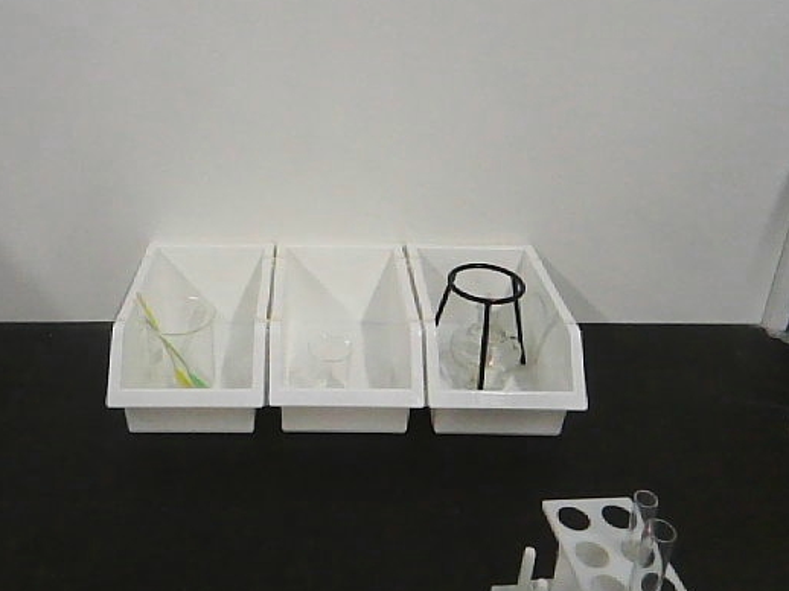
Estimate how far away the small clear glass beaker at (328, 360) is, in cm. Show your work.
Edges: (306, 360), (351, 360)
Actual size ≈ 5.4 cm
Size in the image = 351 - 306 = 45 px
Focal length ≈ 750 px
Distance from the camera = focal length × actual size / size in the image = 750 × 5.4 / 45 = 90.0 cm
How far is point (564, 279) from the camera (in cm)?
94.3
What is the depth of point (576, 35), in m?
0.824
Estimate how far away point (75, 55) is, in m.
0.831
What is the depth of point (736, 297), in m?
0.946
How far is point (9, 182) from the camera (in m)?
0.896
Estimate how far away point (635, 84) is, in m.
0.846
